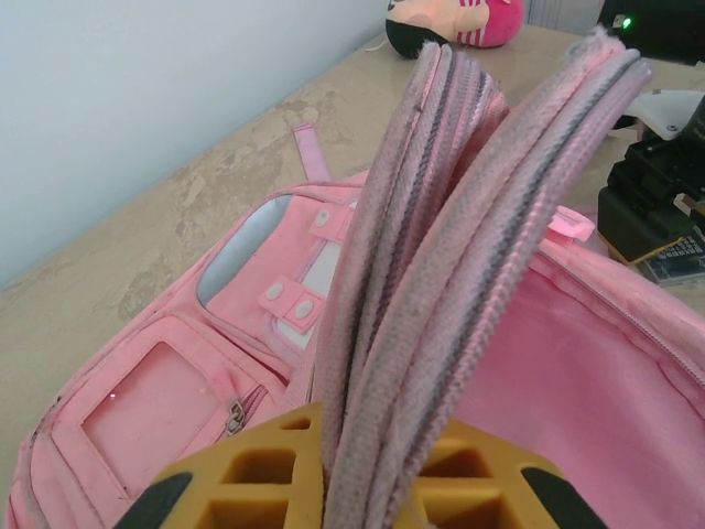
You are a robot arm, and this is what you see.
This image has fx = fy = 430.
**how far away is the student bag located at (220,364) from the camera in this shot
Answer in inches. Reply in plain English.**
Close to 11.1 inches.

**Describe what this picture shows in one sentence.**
A yellow gripper is at an open pink backpack lying on a beige stone-like surface, with a plush toy and some black equipment behind it.

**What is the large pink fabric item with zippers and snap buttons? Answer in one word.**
Backpack

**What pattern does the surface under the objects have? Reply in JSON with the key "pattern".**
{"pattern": "marbled"}

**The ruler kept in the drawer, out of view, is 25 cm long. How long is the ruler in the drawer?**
The ruler in the drawer is 25 cm long.

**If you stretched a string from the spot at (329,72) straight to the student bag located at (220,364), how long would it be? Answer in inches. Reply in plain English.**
Roughly 19.1 inches.

